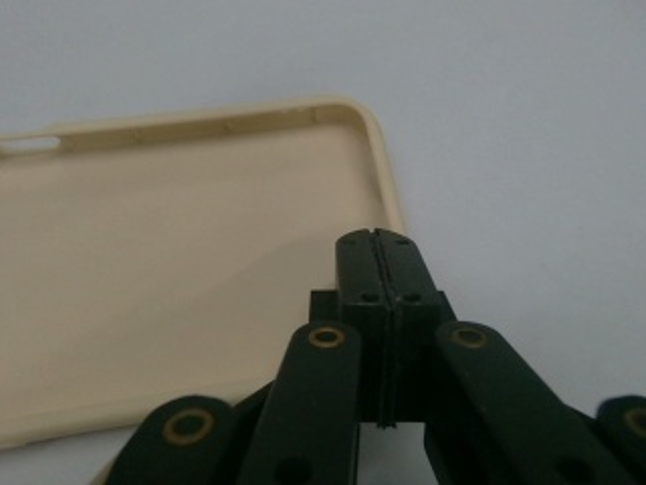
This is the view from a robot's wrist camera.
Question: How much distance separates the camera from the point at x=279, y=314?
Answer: It's 101 mm away.

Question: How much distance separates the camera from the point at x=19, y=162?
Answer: It's 118 mm away.

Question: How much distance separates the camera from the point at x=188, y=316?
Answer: It's 99 mm away.

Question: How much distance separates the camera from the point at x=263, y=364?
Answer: It's 96 mm away.

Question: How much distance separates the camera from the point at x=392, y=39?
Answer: It's 154 mm away.

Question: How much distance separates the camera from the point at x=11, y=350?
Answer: It's 95 mm away.

